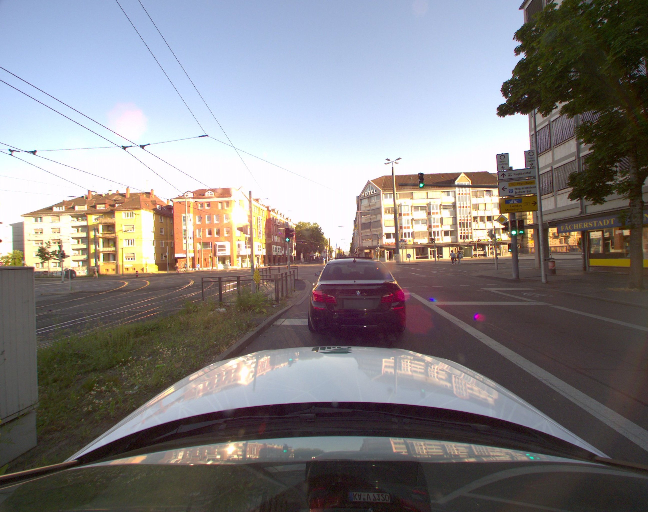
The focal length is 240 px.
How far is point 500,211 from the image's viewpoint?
13328 mm

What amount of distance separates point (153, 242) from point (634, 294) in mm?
75066

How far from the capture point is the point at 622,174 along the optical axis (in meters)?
8.85

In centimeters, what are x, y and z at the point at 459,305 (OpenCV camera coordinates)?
(381, 146, 707)

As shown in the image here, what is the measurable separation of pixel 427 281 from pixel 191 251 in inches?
2277

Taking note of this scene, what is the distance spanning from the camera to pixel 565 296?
820 cm

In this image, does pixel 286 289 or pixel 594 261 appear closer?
pixel 286 289

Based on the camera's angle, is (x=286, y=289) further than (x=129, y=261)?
No

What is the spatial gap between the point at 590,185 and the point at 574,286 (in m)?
4.47

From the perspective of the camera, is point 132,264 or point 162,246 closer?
point 132,264

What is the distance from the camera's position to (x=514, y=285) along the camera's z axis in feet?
35.8

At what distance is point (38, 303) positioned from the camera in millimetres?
1889

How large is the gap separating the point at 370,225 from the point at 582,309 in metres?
53.2

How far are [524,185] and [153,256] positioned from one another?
7187 cm

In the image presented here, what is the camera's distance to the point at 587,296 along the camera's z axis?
7910 mm

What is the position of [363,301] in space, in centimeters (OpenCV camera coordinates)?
(56, 75, 392)

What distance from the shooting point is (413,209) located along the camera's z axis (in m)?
56.4

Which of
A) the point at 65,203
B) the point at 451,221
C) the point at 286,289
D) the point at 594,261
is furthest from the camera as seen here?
the point at 65,203

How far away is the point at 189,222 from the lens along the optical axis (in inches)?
2252

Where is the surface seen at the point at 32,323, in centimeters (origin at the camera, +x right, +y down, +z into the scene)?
(-226, 52, 185)

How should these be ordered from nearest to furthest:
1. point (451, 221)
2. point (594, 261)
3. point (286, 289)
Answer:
point (286, 289)
point (594, 261)
point (451, 221)

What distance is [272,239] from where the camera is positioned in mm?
77686

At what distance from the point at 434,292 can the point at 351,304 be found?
6.84m
